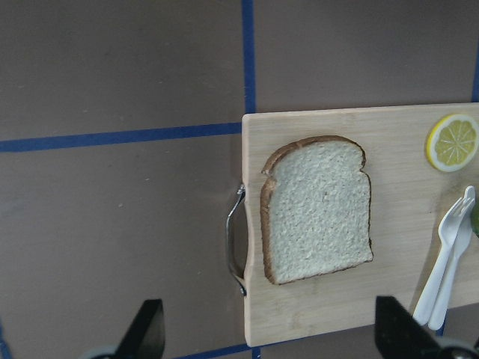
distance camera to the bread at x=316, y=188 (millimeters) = 313
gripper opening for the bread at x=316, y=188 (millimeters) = 105
